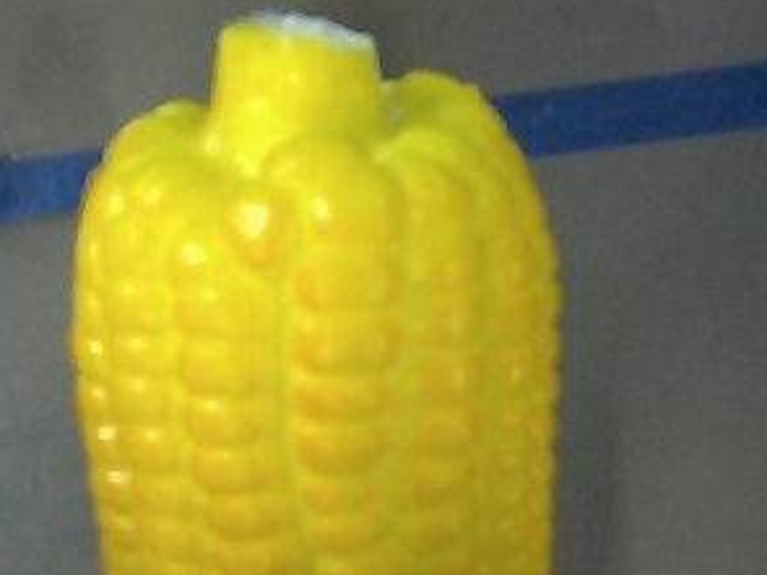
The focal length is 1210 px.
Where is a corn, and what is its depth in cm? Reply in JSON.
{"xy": [318, 287], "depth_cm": 9.9}
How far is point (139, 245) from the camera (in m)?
0.105
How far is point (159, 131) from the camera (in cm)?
11.3
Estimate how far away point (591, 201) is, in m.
0.187
